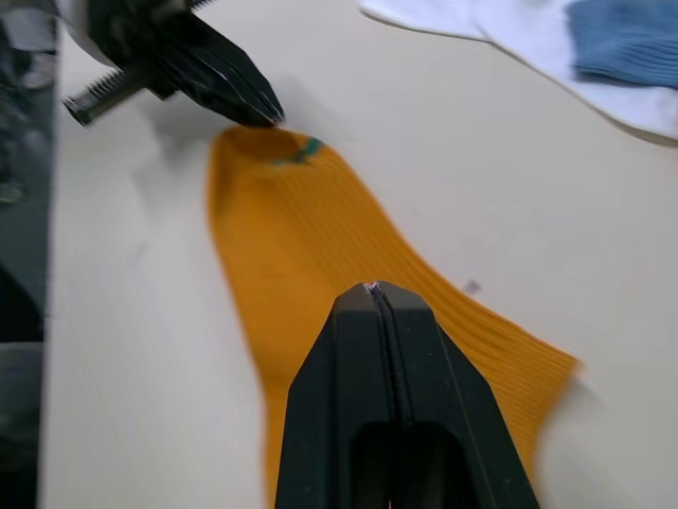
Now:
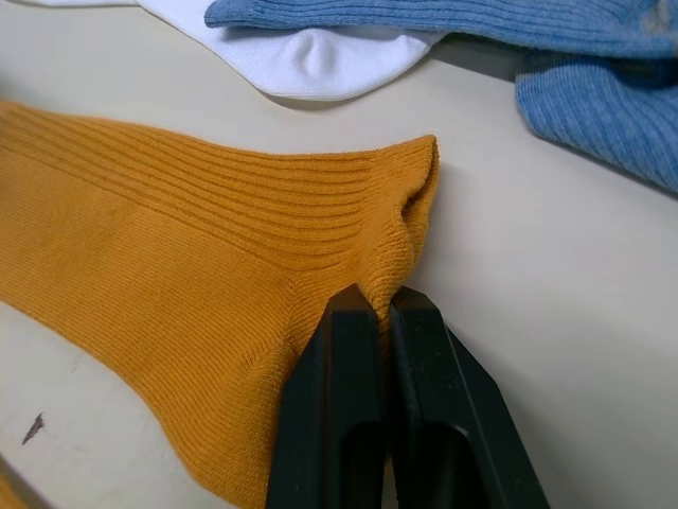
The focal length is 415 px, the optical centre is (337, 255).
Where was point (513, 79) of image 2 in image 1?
out of view
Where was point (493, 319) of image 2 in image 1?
out of view
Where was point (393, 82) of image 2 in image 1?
out of view
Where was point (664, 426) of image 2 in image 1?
out of view
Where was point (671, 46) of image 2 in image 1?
out of view
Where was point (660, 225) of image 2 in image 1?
out of view
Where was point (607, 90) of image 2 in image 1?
out of view
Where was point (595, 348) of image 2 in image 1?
out of view
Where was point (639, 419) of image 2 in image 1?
out of view
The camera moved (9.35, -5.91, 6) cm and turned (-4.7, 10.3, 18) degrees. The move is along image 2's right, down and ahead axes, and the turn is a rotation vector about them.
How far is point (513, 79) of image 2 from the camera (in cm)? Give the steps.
Same point in image 1: out of view, so can't triangulate
Estimated depth: about 14.1 cm
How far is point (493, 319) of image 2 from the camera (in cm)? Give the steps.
Same point in image 1: out of view, so can't triangulate
Estimated depth: about 9.8 cm
